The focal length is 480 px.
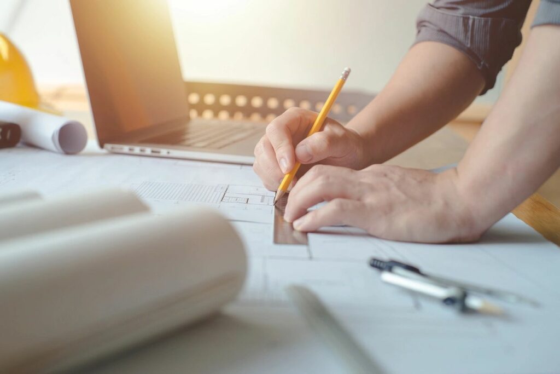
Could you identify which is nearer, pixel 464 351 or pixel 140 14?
pixel 464 351

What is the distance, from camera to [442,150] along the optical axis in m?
1.02

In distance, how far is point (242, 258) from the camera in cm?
31

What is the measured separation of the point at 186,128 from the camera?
3.43 feet

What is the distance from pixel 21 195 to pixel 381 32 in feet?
7.24

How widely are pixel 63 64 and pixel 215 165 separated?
1.81 meters

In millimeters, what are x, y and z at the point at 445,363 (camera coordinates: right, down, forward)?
(103, 109, 296)

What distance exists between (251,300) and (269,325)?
0.04 meters

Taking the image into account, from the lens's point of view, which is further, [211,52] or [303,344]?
[211,52]

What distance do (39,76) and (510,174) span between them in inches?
90.8

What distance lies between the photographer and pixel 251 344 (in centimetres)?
31

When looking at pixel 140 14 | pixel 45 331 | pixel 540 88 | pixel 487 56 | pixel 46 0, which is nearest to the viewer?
pixel 45 331

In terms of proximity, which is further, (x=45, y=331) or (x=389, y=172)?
(x=389, y=172)

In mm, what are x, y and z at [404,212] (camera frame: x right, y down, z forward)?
(132, 27, 504)

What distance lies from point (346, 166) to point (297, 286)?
0.35m

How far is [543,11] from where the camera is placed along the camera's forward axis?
1.64 feet

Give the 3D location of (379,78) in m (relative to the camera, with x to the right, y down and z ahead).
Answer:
(0.49, -0.54, 2.37)

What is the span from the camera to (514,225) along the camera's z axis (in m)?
0.57

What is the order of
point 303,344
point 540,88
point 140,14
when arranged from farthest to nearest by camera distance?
point 140,14
point 540,88
point 303,344

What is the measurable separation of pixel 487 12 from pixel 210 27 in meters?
1.73

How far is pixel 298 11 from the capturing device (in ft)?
7.38

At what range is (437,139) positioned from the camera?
3.77ft

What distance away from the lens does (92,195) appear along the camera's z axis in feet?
1.10
